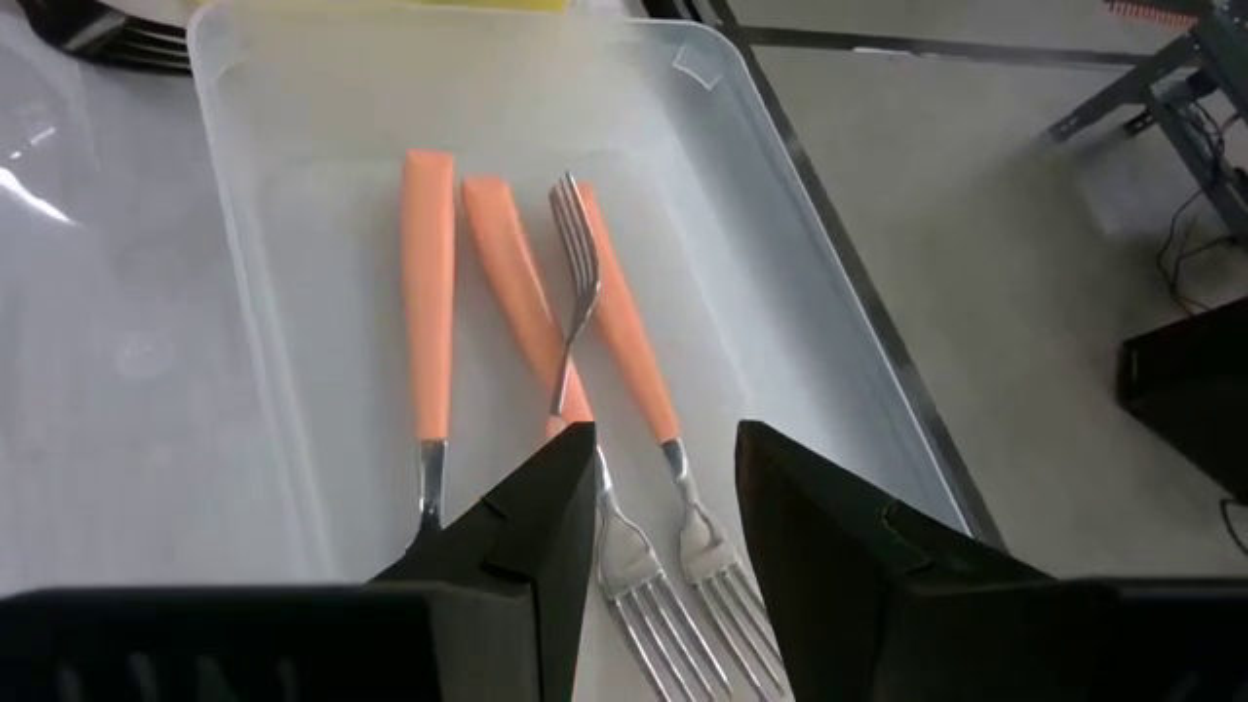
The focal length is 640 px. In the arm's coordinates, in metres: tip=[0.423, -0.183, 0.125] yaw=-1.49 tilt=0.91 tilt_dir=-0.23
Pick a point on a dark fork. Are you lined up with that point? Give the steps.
Dark fork: pixel (119, 39)
Where the gripper would land if lowered straight down: (519, 564)
Offset right in the image ≈ -0.159 m
Offset up in the image ≈ 0.161 m
Image right, in the arm's axes = (cos(yaw), sin(yaw)) = (cos(-1.49), sin(-1.49)) = (0.081, -0.997)
Image up, in the arm's axes = (-sin(yaw), cos(yaw)) = (0.997, 0.081)
Move = offset right · image right + offset up · image up = -0.159 · (0.081, -0.997) + 0.161 · (0.997, 0.081) = (0.148, 0.172) m
Goal = tip + move = (0.423, -0.183) + (0.148, 0.172) = (0.571, -0.011) m
Distance to move = √(0.148² + 0.172²) = 0.227 m
Lined up (within 0.02 m)? 0.227 ≥ 0.02, so no
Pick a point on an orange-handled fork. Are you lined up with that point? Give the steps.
Orange-handled fork: pixel (644, 605)
Where the gripper would land if lowered straight down: (519, 564)
Offset right in the image ≈ 0.044 m
Offset up in the image ≈ -0.011 m
Image right, in the arm's axes = (cos(yaw), sin(yaw)) = (cos(-1.49), sin(-1.49)) = (0.081, -0.997)
Image up, in the arm's axes = (-sin(yaw), cos(yaw)) = (0.997, 0.081)
Move = offset right · image right + offset up · image up = 0.044 · (0.081, -0.997) + (-0.011) · (0.997, 0.081) = (-0.007, -0.045) m
Goal = tip + move = (0.423, -0.183) + (-0.007, -0.045) = (0.416, -0.228) m
Distance to move = √((-0.007)² + (-0.045)²) = 0.046 m
Lined up (within 0.02 m)? 0.046 ≥ 0.02, so no
